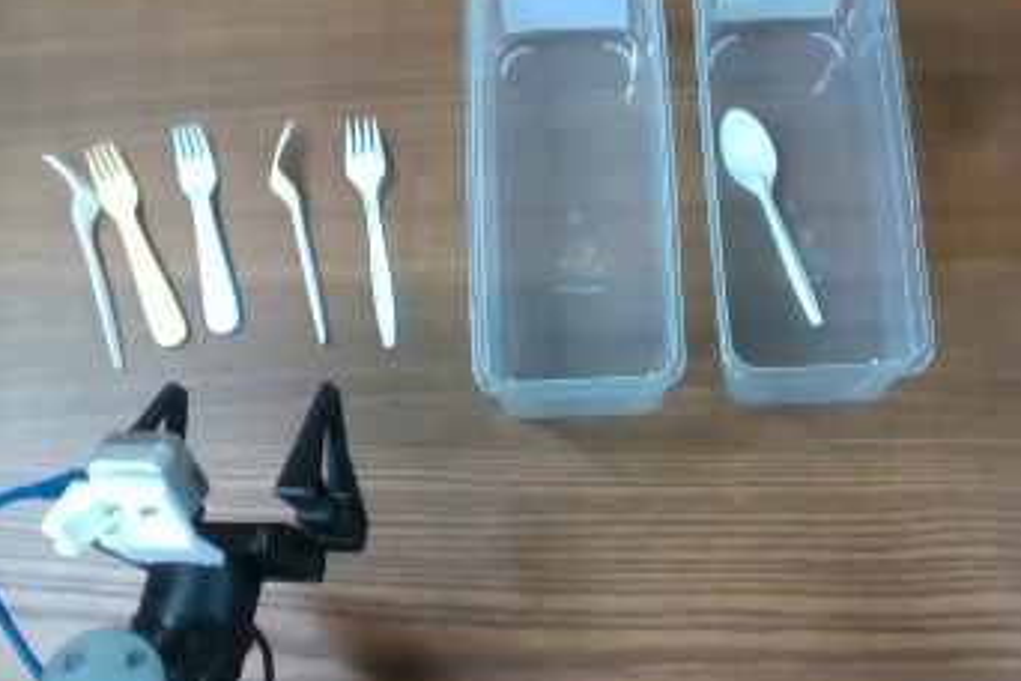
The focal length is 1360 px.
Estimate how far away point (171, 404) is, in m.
0.757
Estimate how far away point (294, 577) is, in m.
0.719
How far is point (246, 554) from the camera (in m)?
0.682
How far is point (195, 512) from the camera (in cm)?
69.7
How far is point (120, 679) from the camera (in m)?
0.589
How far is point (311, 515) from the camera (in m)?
0.691
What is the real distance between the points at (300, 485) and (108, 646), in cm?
12.1
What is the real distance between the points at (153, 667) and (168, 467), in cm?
19.0
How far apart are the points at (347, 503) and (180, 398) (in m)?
0.123
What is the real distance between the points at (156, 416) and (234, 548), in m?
0.112
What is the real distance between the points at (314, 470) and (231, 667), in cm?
10.6
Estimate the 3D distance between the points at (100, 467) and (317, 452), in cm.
12.2
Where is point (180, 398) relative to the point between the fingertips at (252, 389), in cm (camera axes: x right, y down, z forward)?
-4.4, 0.5, 1.6
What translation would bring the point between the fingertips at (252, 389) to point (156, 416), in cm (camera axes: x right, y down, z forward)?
-5.1, 1.5, -0.4
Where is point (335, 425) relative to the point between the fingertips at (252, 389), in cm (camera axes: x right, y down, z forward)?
5.0, 1.9, -2.0
